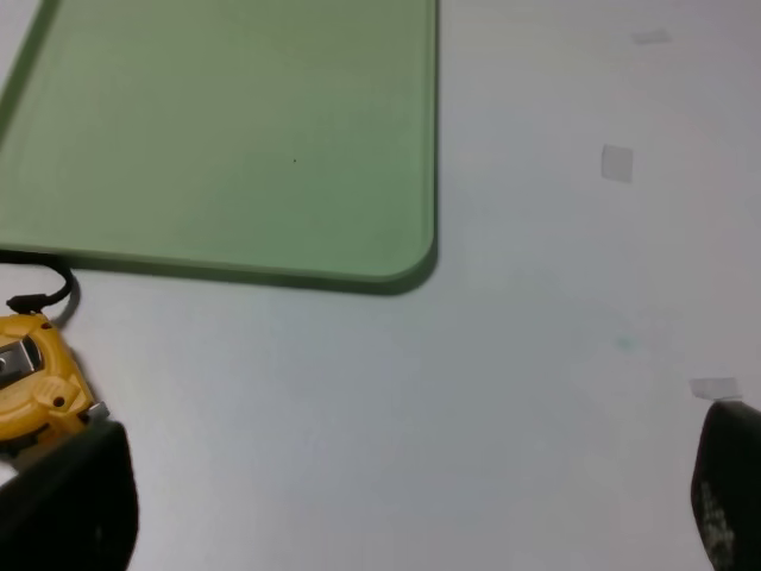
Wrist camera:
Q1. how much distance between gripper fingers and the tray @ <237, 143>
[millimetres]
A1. 370 mm

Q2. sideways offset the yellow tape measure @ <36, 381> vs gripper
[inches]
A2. 6.5 in to the left

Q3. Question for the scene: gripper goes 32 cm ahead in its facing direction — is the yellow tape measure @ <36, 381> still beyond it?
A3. no

